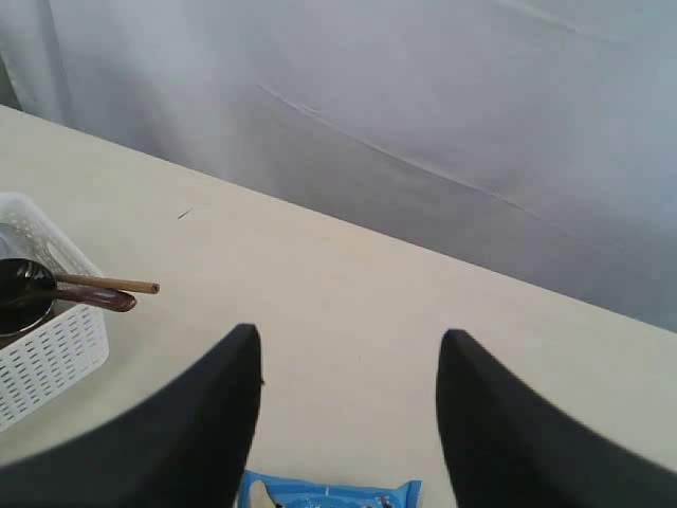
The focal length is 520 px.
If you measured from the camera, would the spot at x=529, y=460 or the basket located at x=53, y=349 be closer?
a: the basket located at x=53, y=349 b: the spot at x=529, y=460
b: the spot at x=529, y=460
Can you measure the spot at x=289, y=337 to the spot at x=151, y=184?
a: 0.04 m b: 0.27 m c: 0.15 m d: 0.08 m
b: 0.27 m
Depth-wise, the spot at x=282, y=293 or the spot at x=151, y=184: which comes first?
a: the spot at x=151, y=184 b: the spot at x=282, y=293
b: the spot at x=282, y=293
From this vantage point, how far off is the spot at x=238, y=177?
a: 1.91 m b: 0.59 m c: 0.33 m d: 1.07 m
d: 1.07 m
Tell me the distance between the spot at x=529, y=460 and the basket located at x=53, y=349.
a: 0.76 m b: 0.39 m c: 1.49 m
b: 0.39 m
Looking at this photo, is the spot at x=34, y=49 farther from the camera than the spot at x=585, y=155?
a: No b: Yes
b: Yes
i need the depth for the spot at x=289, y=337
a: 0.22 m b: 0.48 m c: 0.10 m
b: 0.48 m
